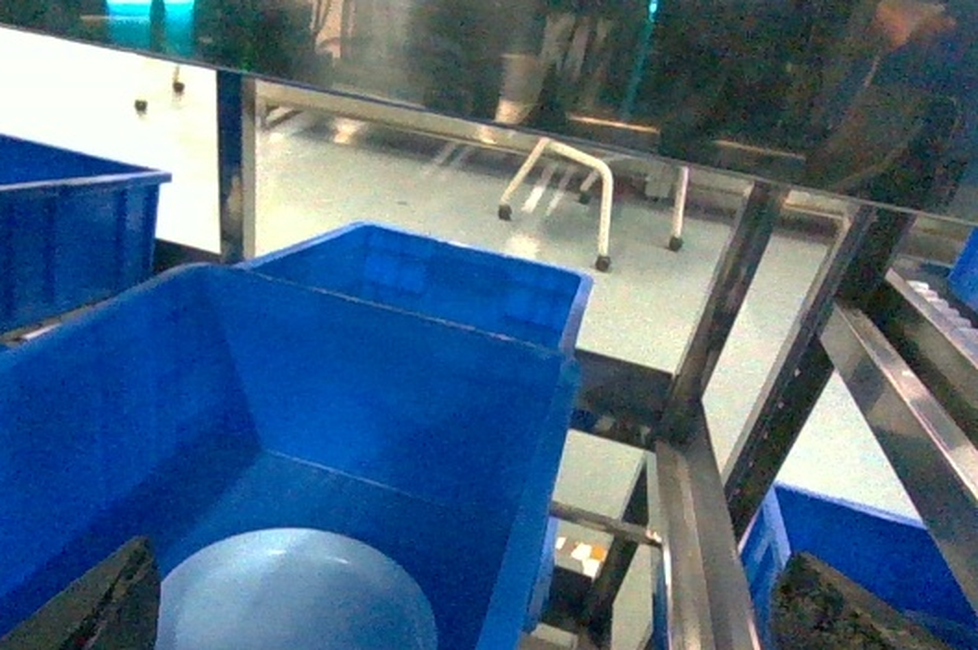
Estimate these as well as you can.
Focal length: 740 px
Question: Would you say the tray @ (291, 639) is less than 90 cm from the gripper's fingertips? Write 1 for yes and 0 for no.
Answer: 1

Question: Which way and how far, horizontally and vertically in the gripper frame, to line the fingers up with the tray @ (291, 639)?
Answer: left 8.4 cm, then down 31.6 cm

